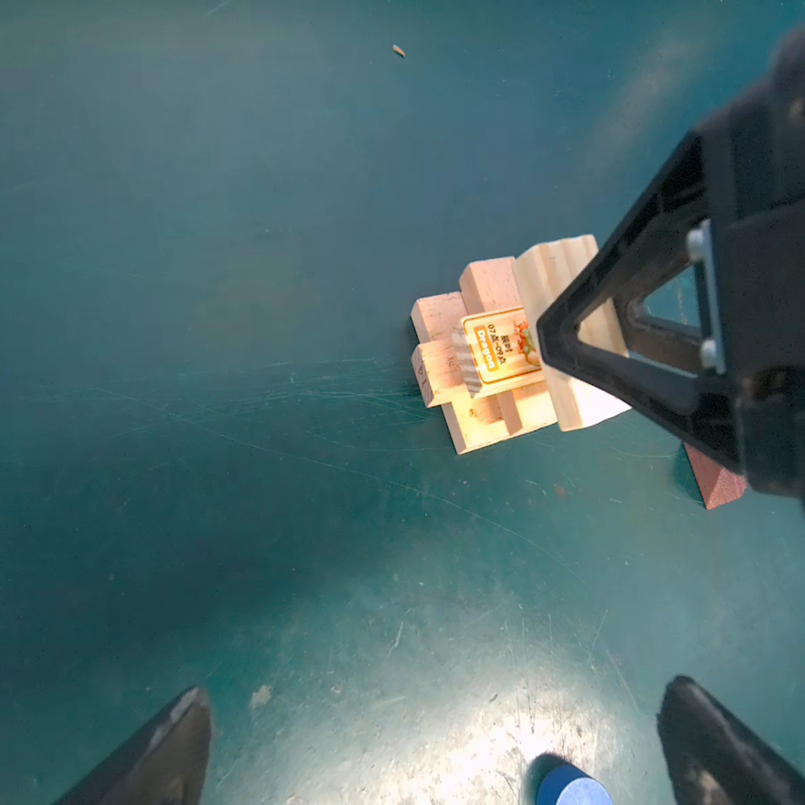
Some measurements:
If the gripper's shell got scuffed by the pale striped bar located at (555, 272), which side, right or left in the camera's view, would the scuff least likely be on?
Left
With 12 o'clock as straight ahead, which is closer to the direction of the pale striped bar located at (555, 272) for a viewer in front of the camera looking back at it: 9 o'clock or 3 o'clock?
9 o'clock
